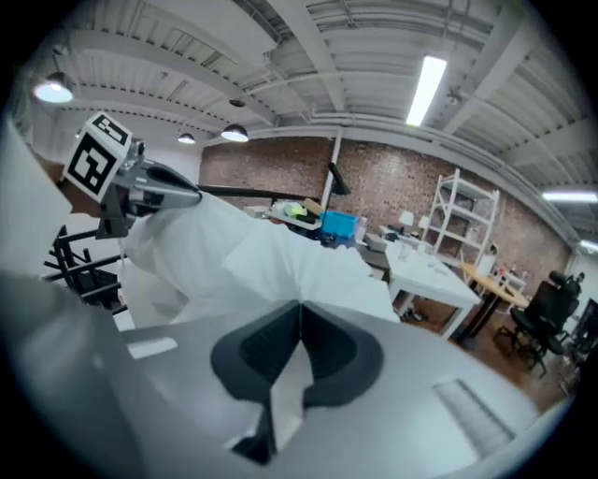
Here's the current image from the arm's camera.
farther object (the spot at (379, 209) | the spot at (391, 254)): spot at (379, 209)
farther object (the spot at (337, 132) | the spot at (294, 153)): spot at (294, 153)
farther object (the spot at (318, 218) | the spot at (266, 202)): spot at (266, 202)
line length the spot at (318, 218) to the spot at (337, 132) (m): 2.4
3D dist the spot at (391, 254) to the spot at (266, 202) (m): 3.4
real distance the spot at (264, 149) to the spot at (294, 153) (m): 1.0
